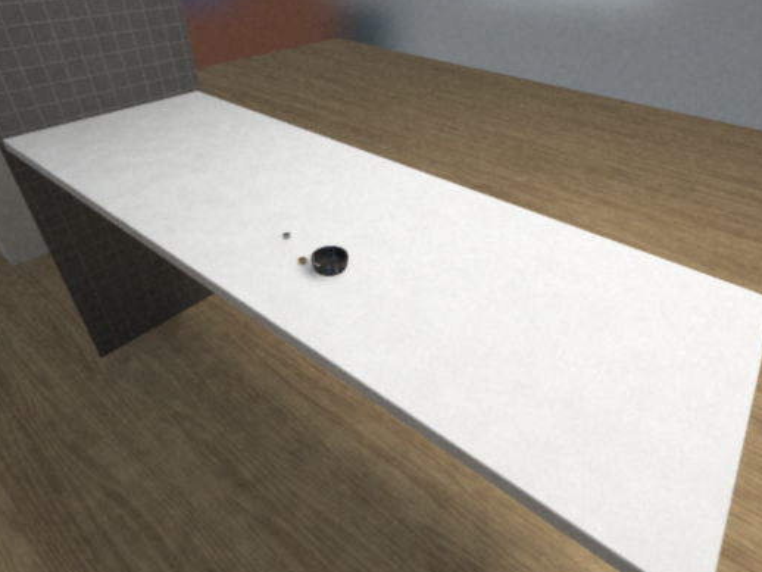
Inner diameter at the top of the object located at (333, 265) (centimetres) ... 6.5
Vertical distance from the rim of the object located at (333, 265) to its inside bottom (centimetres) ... 2.2
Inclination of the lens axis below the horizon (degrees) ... 39
